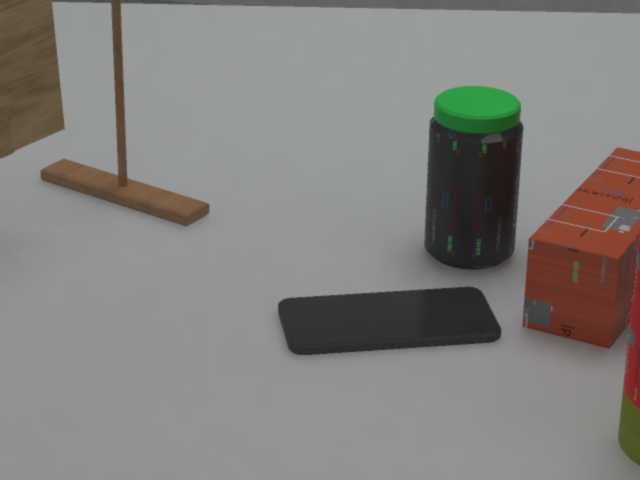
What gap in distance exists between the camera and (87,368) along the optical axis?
1.223 meters

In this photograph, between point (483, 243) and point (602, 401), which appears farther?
point (483, 243)

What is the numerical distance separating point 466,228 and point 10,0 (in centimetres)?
38.6

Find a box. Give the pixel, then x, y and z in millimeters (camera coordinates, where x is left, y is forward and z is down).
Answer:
(588, 257), at (-191, 1236, 12)

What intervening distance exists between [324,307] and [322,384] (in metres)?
0.097

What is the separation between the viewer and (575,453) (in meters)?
1.135

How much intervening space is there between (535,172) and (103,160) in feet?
1.258

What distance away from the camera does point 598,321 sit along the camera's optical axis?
1.253 m

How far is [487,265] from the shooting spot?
4.471 feet

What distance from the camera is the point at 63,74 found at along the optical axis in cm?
174.0

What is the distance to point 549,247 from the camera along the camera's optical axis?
1.248 m

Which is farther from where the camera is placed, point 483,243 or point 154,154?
point 154,154

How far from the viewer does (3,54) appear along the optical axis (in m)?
1.291

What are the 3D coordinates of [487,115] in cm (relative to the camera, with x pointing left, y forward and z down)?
(-12.6, 131.1, -9.4)

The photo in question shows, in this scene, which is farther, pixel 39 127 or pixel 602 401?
pixel 39 127

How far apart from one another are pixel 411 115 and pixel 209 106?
19.4 cm

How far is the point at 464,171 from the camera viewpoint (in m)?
1.326

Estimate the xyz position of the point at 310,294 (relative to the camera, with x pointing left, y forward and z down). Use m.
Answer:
(0.007, 1.327, 0.042)

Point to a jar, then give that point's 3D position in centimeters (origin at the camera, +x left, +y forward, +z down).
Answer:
[473,177], at (-11.7, 132.7, -4.8)
